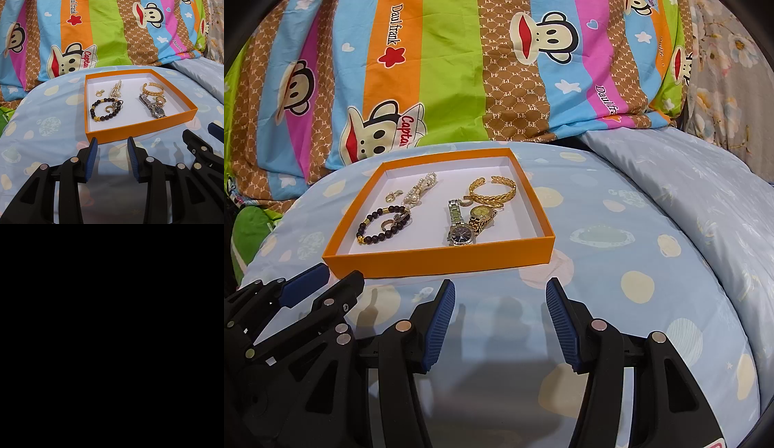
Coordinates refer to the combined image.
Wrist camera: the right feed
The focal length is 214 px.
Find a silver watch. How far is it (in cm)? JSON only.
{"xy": [459, 227], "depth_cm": 19.9}
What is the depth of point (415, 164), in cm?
30.5
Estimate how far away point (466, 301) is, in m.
0.152
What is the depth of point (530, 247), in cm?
16.3
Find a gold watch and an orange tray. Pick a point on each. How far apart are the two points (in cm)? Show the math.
Gold watch: at (481, 215), depth ≈ 20.8 cm
Orange tray: at (437, 263), depth ≈ 16.1 cm
Gap across the image ≈ 5.2 cm
Depth gap = 20.8 - 16.1 = 4.7 cm
Total distance = √(gap across the image² + depth gap²) = √(5.2² + 4.7²) = 7.0 cm
